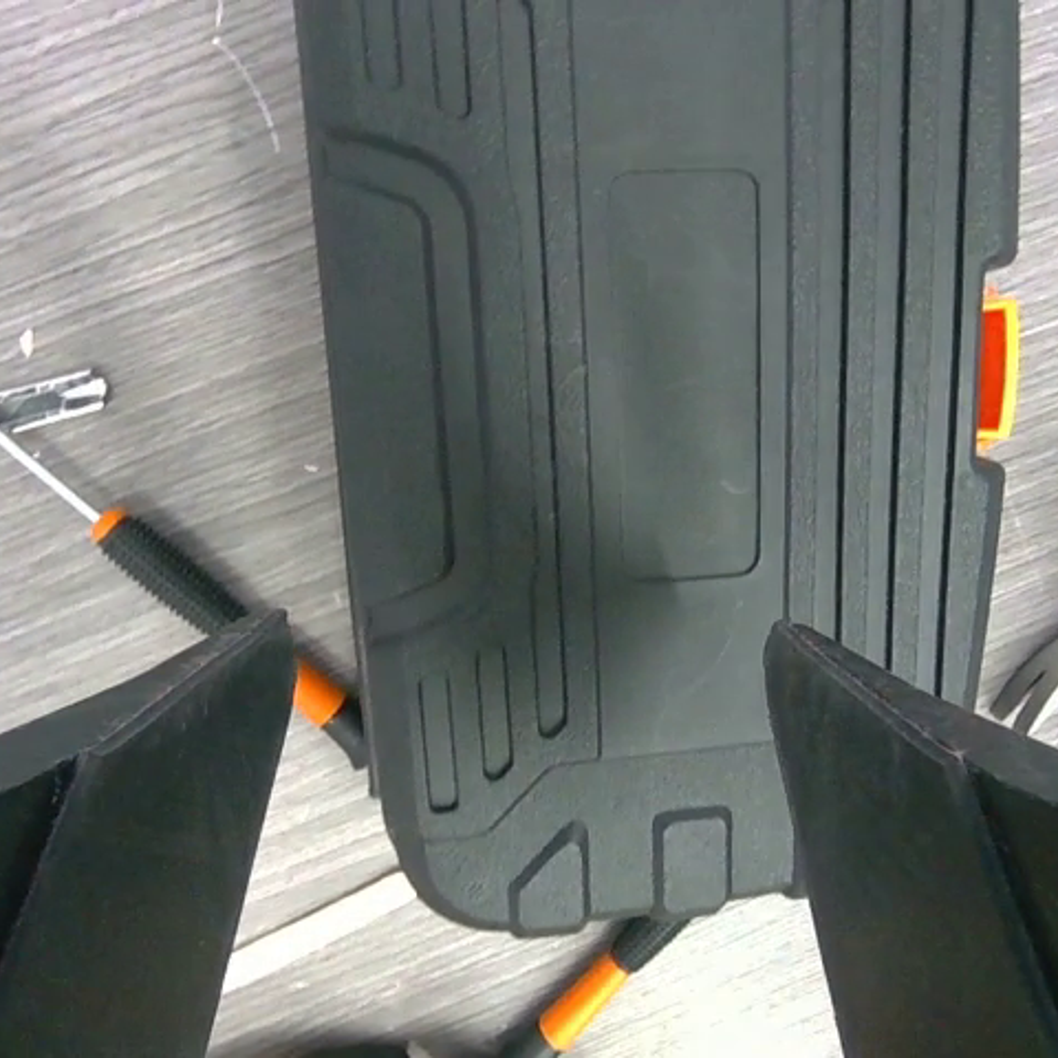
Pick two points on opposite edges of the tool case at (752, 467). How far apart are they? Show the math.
True size: about 13.7 cm
Edge pixels: (340, 467), (997, 467)
Apparent size = 997 - 340 = 657 px
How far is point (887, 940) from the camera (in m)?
0.098
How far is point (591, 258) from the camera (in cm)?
16.2
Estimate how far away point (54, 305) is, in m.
0.215
